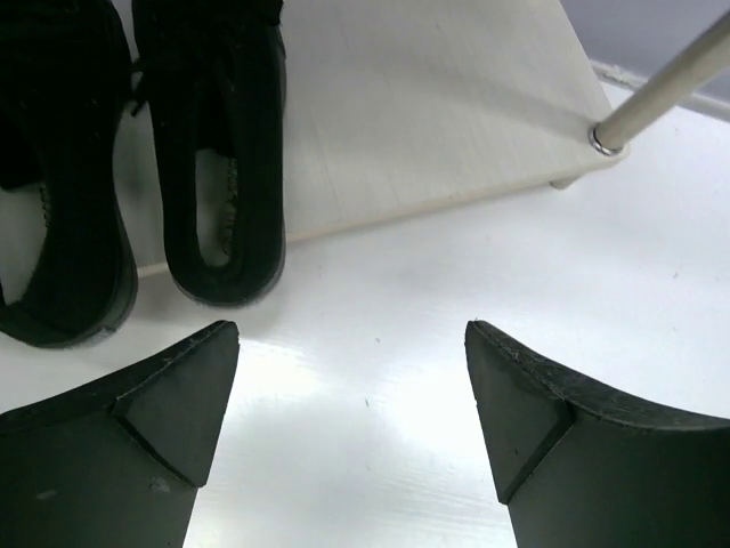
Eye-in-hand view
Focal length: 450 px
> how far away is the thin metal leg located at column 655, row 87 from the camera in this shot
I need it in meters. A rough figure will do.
roughly 0.29 m
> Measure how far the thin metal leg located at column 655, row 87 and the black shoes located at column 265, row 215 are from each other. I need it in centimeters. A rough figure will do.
roughly 26 cm
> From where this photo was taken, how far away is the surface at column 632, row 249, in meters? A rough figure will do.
roughly 0.40 m
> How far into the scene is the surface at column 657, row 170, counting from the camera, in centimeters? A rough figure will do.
roughly 43 cm
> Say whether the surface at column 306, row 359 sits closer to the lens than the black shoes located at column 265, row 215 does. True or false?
false
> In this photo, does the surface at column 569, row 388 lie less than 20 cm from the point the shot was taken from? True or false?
true
